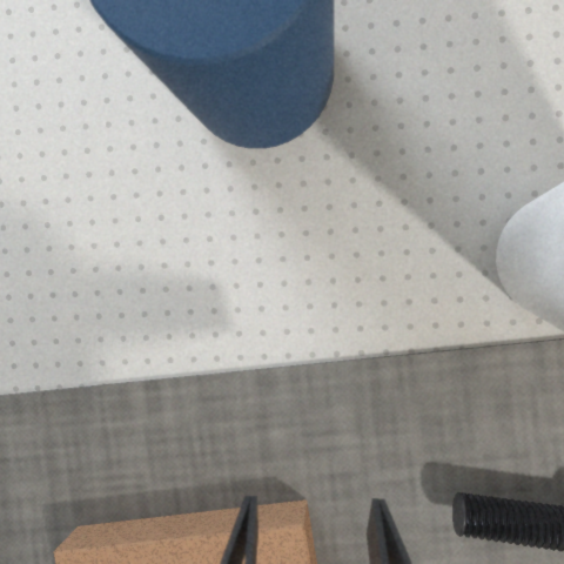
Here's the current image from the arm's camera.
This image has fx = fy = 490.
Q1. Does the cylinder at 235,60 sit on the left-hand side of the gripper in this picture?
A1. Yes.

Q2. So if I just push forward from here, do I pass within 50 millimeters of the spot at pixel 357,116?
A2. No.

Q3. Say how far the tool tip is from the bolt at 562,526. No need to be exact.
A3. 110 millimeters.

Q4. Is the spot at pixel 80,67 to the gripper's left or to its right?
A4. Left.

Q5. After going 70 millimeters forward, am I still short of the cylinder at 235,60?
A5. No.

